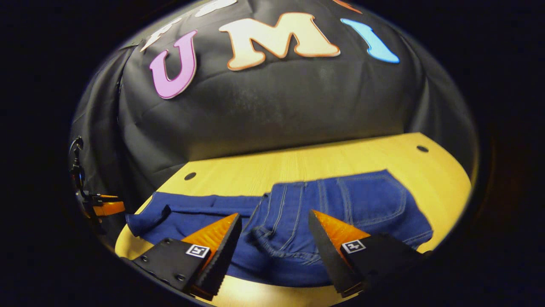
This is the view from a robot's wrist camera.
Input: Please compare the waist at x=272, y=245 and point x=267, y=131 and say which is nearer to the camera.
Output: The waist at x=272, y=245
Input: Give me the range from the camera to the yellow wooden table at x=298, y=164.
Output: 40.0 centimetres
Input: What is the direct line distance between the yellow wooden table at x=298, y=164 and point x=352, y=191?
Output: 20.5 centimetres
